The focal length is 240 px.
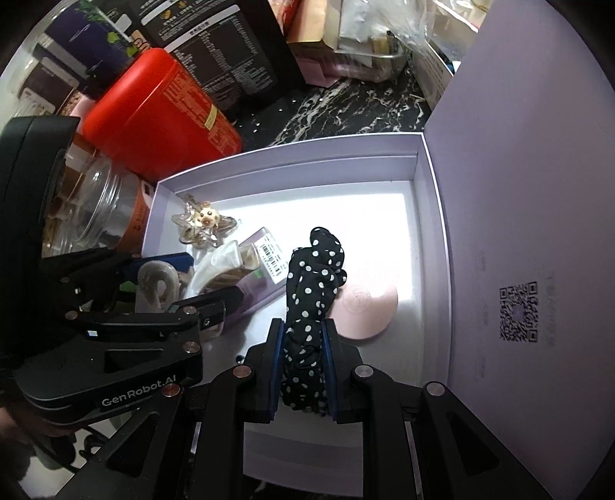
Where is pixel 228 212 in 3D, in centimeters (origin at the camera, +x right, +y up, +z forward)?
(-7.0, 4.7, 21.3)

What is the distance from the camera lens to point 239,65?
0.563 feet

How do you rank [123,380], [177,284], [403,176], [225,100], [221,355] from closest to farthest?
1. [123,380]
2. [177,284]
3. [403,176]
4. [221,355]
5. [225,100]

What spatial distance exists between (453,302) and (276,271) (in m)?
0.117

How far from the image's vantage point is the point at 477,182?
74 mm

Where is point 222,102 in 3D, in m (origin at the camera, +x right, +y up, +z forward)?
(-0.090, 0.180, 0.211)

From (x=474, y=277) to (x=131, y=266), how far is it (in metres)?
0.193

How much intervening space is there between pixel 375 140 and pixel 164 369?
0.541 feet

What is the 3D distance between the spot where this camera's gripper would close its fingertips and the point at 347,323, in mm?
29

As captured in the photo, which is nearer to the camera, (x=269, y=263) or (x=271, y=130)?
(x=269, y=263)

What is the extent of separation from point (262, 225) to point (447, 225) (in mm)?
144

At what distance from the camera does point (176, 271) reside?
0.460ft

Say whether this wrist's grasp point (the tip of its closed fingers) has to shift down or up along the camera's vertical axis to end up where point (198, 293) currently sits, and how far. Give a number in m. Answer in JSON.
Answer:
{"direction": "up", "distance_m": 0.019}

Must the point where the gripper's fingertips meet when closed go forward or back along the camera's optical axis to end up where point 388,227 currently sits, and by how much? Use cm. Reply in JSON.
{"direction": "forward", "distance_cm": 3.8}

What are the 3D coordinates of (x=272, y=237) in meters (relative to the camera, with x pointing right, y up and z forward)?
(-0.023, 0.019, 0.179)

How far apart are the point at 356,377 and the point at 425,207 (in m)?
0.121

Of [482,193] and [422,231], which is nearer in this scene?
[482,193]

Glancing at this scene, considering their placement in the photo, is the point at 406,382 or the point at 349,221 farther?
the point at 349,221

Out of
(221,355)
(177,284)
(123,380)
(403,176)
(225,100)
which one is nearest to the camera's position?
(123,380)

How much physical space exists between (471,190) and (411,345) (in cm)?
11.0

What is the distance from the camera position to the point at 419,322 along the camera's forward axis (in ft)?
0.481

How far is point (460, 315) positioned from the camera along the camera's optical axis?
0.087 meters

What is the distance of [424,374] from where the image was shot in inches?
5.10

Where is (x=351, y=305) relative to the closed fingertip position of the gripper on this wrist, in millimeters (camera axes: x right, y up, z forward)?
(29, 10, 14)

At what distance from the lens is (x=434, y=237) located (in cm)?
12.2

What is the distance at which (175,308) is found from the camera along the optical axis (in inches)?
4.13

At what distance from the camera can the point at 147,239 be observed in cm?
17.2
